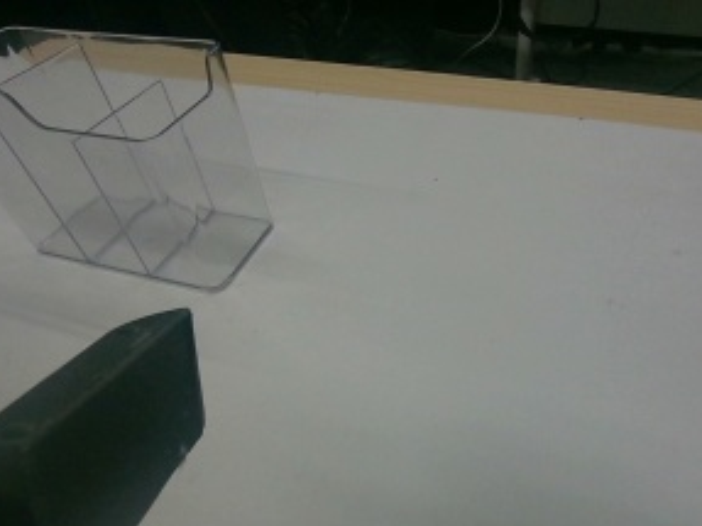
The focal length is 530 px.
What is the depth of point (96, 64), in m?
0.256
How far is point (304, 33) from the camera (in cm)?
165.3
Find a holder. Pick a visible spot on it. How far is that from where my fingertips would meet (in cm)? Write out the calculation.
Where the fingertips would meet: pixel (449, 333), depth ≈ 11.2 cm
Holder: pixel (99, 157), depth ≈ 21.7 cm
Forward = object depth - fingertip depth = 21.7 - 11.2 = 10.5 cm
Right of the fingertips ≈ -13.6 cm
Down from the fingertips ≈ -6.5 cm
Total distance = √(forward² + right² + down²) = √(10.5² + (-13.6)² + (-6.5)²) = 18.4 cm
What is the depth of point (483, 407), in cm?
20.9
